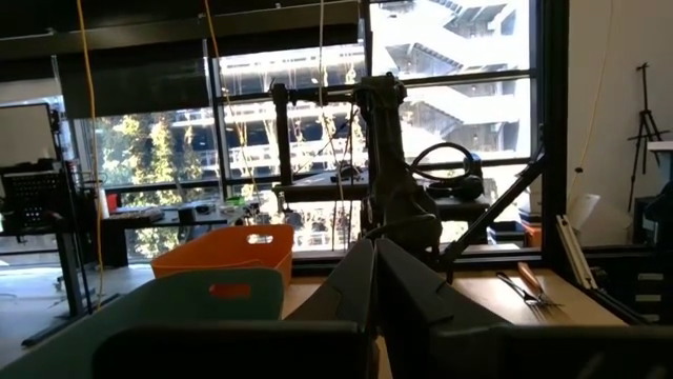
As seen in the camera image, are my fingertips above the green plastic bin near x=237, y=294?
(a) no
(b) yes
(b) yes
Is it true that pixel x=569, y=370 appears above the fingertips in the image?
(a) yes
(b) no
(b) no
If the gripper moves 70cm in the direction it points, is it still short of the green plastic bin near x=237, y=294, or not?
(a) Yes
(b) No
(b) No
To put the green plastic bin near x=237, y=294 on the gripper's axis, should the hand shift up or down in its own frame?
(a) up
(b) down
(b) down
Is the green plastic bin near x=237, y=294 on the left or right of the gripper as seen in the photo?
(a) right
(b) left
(b) left
